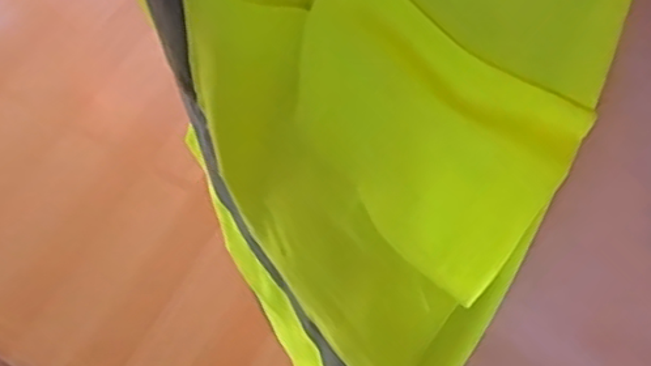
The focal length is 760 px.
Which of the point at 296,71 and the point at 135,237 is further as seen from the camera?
the point at 135,237

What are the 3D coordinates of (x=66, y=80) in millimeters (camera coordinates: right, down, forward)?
(-519, -205, 1606)

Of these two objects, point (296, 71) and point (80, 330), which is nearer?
point (296, 71)

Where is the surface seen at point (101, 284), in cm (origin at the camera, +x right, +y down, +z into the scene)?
(-43.4, 19.9, 153.0)

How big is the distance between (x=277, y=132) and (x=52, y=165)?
57.93 inches

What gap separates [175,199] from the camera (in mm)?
1591

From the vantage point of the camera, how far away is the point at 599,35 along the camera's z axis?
0.509 feet

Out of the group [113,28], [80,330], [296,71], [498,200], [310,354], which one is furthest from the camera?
[113,28]

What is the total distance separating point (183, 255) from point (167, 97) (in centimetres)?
37.9

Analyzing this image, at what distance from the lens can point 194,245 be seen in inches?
60.94

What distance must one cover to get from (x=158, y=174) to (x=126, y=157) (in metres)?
0.074

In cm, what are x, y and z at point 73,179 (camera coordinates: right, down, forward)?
(-50.4, -0.5, 159.6)

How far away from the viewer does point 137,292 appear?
151.2 centimetres

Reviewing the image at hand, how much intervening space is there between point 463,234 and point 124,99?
1.581 metres

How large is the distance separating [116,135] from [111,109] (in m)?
0.056

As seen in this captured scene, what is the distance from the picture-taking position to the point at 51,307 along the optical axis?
1.493 meters

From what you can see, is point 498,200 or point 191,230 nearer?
point 498,200

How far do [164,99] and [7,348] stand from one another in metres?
0.601

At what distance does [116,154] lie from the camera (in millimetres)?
1643

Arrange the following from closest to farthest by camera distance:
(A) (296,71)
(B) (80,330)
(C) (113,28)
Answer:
1. (A) (296,71)
2. (B) (80,330)
3. (C) (113,28)

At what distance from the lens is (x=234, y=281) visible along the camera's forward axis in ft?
4.995

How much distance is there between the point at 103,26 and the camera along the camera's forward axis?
65.07 inches

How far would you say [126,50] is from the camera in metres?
1.687
